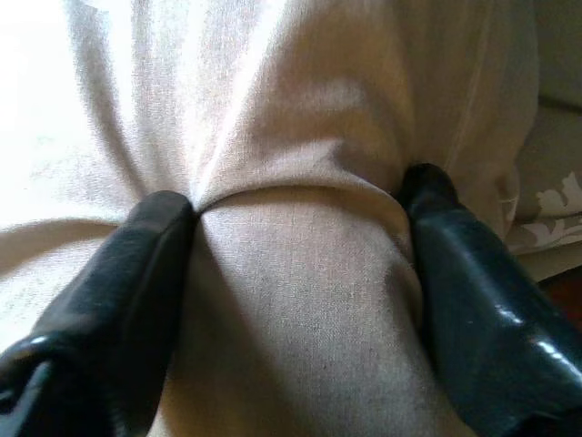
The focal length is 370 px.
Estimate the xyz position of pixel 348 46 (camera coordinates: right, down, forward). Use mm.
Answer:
(12, -34, 75)

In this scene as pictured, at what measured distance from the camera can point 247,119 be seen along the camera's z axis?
0.252ft

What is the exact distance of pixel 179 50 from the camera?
86 mm

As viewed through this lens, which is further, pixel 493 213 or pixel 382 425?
pixel 493 213

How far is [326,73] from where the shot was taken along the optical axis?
0.249 feet

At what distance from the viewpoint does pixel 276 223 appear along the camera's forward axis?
7.8 centimetres

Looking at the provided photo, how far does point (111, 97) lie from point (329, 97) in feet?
0.184

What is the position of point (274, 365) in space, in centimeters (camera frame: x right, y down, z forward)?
(-0.3, 2.8, 6.7)

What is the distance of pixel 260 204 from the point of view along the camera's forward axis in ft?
0.262

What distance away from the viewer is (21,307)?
0.090m

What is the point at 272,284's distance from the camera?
7.2 centimetres

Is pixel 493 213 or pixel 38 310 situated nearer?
pixel 38 310

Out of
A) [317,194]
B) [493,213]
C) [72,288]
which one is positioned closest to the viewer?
[72,288]

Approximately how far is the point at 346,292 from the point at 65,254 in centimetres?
7.2

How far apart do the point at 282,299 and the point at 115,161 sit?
0.057 meters

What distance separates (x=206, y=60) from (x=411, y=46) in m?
0.046

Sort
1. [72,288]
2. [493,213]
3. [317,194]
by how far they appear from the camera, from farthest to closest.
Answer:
1. [493,213]
2. [317,194]
3. [72,288]

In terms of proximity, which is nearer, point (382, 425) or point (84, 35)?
point (382, 425)

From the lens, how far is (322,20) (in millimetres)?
72

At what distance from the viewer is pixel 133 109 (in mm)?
92

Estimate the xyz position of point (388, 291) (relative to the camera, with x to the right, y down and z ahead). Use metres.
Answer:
(0.018, 0.015, 0.069)

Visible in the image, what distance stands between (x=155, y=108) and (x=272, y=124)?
33 millimetres

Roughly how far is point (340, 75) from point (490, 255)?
0.149ft
